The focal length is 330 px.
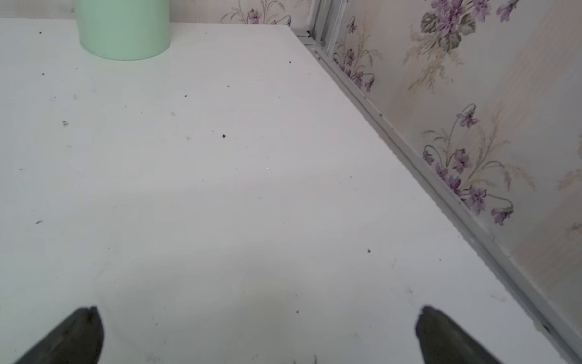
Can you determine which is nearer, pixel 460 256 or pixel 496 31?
pixel 460 256

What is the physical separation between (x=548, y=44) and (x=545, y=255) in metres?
0.172

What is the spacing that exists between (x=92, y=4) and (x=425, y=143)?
1.345ft

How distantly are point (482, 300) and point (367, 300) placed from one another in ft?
0.277

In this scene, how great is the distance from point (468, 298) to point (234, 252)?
0.161 metres

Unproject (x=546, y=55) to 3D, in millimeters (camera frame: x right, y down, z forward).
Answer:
(216, -103, 304)

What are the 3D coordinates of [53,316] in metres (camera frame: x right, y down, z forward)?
(-0.128, 0.067, 0.170)

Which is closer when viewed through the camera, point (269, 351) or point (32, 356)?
point (32, 356)

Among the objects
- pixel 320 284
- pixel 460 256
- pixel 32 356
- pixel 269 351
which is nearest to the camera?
pixel 32 356

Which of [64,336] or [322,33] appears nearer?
[64,336]

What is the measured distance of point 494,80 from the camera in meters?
0.345

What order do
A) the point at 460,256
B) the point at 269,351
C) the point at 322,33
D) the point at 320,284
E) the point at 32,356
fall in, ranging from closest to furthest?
1. the point at 32,356
2. the point at 269,351
3. the point at 320,284
4. the point at 460,256
5. the point at 322,33

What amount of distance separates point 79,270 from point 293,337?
13.1 cm

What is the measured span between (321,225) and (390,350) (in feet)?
0.275

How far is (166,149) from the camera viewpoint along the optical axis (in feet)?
0.889

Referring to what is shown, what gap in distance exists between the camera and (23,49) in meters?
0.317

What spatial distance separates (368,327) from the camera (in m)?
0.217

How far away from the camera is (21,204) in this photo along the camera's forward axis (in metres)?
0.203

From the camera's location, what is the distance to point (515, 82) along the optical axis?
32.9 cm

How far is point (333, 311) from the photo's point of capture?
0.715 ft

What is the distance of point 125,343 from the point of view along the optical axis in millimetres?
173

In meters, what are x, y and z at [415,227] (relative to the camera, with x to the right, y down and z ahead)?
(0.097, 0.031, 0.285)

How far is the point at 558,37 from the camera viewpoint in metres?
0.293
